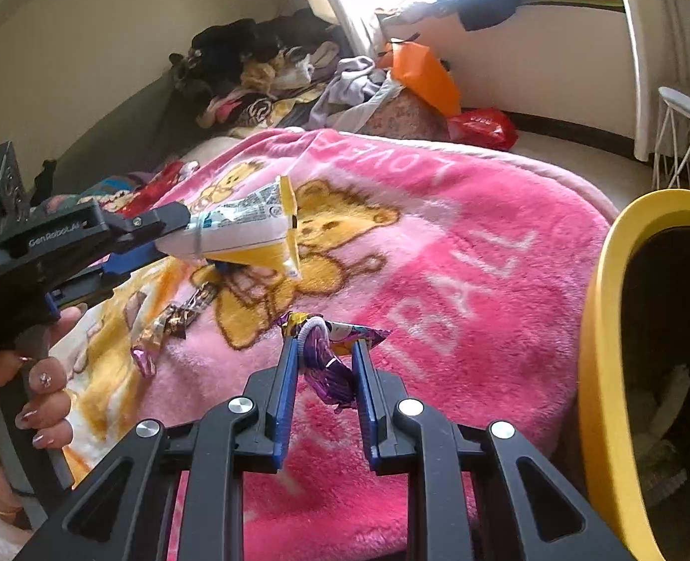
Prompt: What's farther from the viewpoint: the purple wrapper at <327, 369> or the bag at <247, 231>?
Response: bag

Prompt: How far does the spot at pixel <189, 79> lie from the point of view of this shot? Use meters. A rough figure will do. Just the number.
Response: 1.3

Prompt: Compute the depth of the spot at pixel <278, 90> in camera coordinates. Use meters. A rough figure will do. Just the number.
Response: 1.5

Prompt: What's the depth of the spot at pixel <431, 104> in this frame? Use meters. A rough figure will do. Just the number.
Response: 1.2

